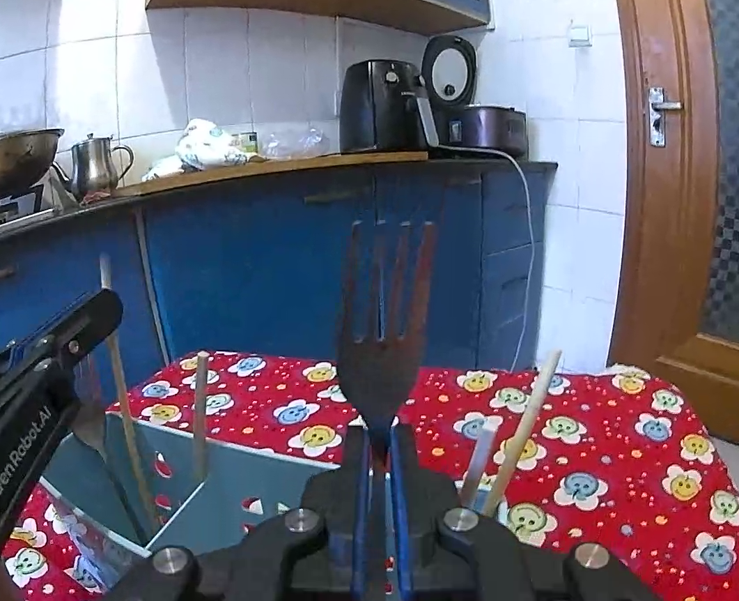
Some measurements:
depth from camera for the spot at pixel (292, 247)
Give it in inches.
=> 29.8 inches.
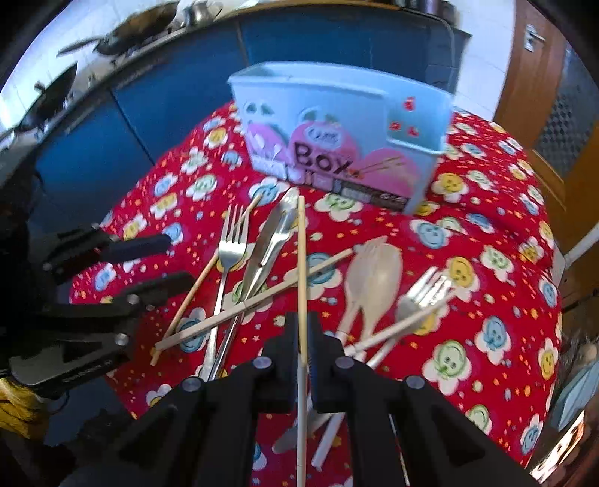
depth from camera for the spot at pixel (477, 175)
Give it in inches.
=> 8.0 inches.
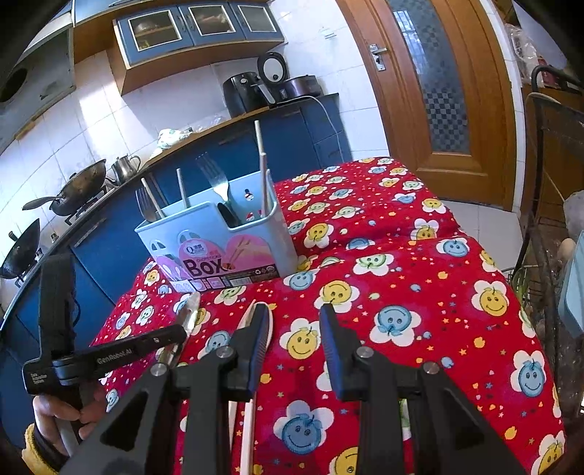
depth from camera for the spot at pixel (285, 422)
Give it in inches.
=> 4.6 inches.
